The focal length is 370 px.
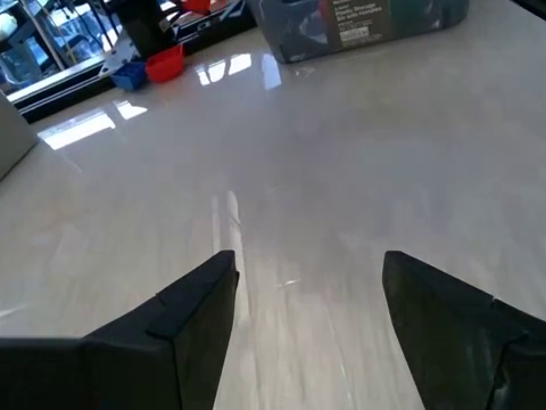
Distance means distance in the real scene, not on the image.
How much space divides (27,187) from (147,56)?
0.704ft

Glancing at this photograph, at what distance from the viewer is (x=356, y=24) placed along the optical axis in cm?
31.0

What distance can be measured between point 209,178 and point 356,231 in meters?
0.131

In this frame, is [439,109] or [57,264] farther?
[57,264]

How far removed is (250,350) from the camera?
0.187 m

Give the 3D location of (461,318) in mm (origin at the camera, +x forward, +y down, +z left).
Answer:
(68, 21, -35)

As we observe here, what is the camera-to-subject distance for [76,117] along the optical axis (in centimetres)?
46.5

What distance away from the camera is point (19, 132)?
435mm

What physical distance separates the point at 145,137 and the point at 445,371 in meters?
0.354

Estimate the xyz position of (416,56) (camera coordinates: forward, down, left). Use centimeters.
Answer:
(30.1, -12.1, -11.7)

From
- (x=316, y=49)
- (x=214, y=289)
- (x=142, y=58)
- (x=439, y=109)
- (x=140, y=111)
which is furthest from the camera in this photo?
(x=142, y=58)

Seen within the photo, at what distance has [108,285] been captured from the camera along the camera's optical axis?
0.828 ft

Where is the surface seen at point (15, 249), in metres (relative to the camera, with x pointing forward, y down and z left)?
(0.320, 0.040, 0.228)

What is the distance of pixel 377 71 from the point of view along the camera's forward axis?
30.6 centimetres

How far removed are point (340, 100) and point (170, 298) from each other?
0.841 feet

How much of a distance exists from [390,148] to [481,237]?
0.279ft

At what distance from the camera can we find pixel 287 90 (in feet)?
1.097

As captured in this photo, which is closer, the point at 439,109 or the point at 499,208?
the point at 499,208

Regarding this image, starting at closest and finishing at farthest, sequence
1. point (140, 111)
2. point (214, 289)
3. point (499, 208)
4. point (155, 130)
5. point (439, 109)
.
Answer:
point (214, 289)
point (499, 208)
point (439, 109)
point (155, 130)
point (140, 111)

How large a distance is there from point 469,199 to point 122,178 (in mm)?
280

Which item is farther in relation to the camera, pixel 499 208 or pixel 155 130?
pixel 155 130

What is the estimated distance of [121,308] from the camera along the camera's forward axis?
0.771 ft

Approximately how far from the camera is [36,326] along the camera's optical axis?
250mm
